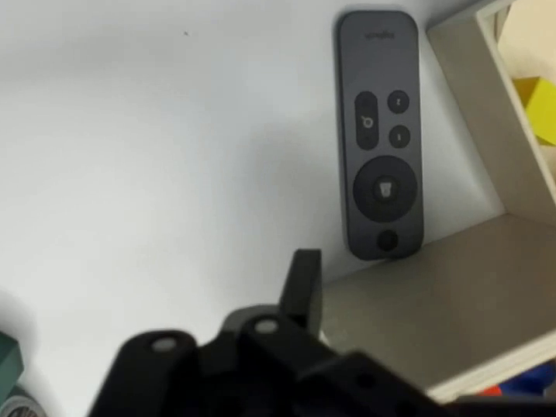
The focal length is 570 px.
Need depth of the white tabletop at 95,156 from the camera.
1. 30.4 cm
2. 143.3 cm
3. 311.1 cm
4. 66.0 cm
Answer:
1.
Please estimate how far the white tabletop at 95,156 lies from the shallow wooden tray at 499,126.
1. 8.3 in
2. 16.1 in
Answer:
1.
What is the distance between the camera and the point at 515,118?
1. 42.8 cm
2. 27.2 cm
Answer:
2.
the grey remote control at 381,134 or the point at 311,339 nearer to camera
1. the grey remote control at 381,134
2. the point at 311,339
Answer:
2.
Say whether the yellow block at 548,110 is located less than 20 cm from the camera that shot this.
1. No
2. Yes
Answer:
1.
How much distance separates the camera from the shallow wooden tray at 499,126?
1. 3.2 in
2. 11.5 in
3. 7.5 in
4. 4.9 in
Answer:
2.
